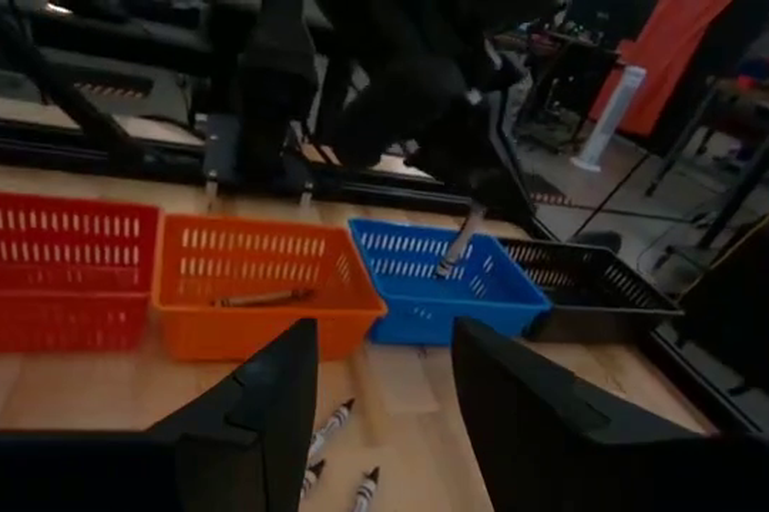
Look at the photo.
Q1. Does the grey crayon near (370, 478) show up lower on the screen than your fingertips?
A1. Yes.

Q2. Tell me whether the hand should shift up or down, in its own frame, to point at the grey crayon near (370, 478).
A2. It's down in the gripper's frame.

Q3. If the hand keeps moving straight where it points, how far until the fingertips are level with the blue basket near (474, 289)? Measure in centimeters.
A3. 32.6 cm from the fingertips.

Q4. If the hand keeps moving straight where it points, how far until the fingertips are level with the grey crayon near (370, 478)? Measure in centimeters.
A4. 11.1 cm from the fingertips.

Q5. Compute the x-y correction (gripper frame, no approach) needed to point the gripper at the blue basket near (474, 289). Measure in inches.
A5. Shift 4.9 in right and 5.4 in down.

